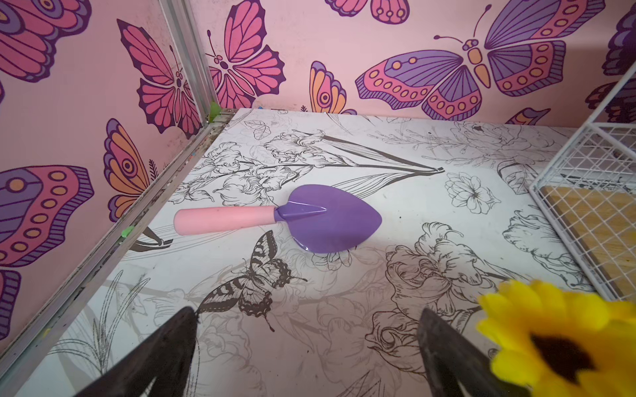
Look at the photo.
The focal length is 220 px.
which one closer to camera, the point at (x=569, y=170) or the point at (x=88, y=337)? point at (x=88, y=337)
The point at (x=492, y=30) or the purple trowel at (x=330, y=220): which one is farther away from the camera? point at (x=492, y=30)
How far are the point at (x=443, y=323) and the point at (x=202, y=211) from each other, in centimeters? Number only. 21.3
Of the point at (x=443, y=323) and the point at (x=44, y=43), which one is farther from the camera? point at (x=44, y=43)
